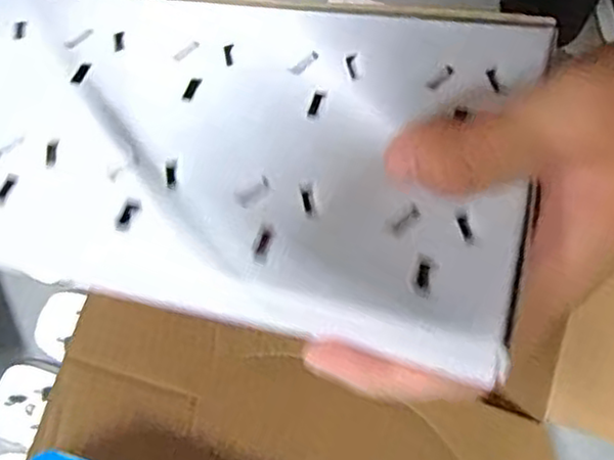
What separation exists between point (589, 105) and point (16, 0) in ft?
0.69

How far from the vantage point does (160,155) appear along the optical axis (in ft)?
0.72

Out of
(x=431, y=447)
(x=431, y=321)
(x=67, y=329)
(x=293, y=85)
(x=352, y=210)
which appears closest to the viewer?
(x=431, y=321)

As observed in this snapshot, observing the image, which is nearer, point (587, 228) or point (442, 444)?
point (587, 228)

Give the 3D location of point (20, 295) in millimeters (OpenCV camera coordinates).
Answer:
(-161, 37, 403)

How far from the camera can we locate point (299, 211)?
0.666 ft

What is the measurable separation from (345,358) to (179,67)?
0.11 meters

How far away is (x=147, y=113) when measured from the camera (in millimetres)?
230

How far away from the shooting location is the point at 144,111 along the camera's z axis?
0.757 feet

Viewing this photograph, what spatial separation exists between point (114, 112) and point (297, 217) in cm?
7.5

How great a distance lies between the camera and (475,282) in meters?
0.18

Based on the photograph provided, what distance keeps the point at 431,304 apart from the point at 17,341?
29.9 centimetres

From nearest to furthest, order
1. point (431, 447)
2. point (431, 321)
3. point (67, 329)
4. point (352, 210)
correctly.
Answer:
point (431, 321) < point (352, 210) < point (431, 447) < point (67, 329)

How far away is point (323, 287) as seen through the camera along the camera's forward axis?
19.1cm

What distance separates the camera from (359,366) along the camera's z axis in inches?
7.70

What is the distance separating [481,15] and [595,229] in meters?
0.08

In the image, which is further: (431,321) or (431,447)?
(431,447)

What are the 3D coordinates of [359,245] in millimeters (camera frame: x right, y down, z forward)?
(14, 4, 196)

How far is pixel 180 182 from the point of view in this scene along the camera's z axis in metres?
0.21

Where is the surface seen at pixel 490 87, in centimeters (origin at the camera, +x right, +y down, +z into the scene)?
(5.3, -4.2, 21.3)

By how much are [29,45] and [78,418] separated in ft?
0.44

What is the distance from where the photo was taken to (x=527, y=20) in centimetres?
22.5

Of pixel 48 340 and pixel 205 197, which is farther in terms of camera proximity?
pixel 48 340
